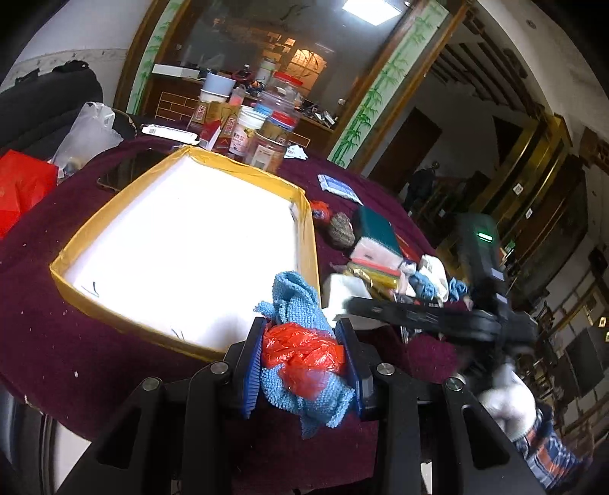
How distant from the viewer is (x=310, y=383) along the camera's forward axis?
80mm

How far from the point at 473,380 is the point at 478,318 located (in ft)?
0.22

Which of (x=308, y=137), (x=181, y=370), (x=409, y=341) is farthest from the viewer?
(x=308, y=137)

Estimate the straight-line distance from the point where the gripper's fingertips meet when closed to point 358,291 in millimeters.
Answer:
143

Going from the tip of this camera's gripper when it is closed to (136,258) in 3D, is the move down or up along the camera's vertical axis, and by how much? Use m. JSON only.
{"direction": "up", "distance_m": 0.038}

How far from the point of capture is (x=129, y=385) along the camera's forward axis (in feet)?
0.38

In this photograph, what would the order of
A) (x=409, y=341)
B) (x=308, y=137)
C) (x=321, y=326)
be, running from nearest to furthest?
(x=321, y=326), (x=409, y=341), (x=308, y=137)

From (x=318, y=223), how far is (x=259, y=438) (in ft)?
1.07

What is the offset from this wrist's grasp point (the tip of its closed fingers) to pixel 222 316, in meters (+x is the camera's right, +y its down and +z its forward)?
(-0.071, 0.014, 0.070)

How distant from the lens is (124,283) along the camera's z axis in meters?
0.17

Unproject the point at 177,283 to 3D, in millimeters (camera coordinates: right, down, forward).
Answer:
(-116, 20, 199)

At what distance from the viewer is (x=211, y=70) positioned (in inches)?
40.48

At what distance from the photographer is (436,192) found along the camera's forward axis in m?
2.94

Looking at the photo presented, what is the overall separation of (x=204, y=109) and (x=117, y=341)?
494mm

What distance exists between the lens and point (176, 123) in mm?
463

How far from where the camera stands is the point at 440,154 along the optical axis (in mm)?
4032

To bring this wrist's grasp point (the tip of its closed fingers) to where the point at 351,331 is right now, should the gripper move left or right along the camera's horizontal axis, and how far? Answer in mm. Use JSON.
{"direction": "right", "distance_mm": 23}

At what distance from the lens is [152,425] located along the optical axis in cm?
4.6

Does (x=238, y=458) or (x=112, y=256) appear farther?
(x=112, y=256)

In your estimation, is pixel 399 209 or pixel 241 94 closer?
pixel 241 94

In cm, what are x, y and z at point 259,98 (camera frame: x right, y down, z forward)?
(-10.6, -42.5, 48.9)

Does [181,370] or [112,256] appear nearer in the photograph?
[181,370]

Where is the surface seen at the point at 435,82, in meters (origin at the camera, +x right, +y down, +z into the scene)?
(2.558, -3.415, 2.887)

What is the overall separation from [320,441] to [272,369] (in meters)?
0.13

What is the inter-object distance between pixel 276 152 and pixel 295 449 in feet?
1.55

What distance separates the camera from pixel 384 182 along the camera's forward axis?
15.540 ft

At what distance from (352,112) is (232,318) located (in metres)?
1.40
